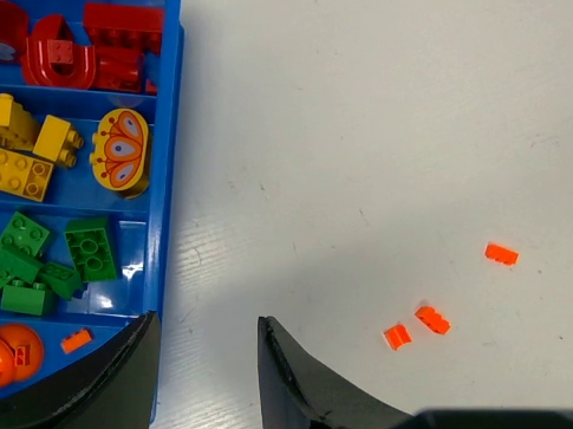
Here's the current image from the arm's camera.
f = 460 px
axial distance tip to the bin located at 169,160 ... 18.8 cm
sideways alignment to the bin located at 169,160 ... left 3.6 cm
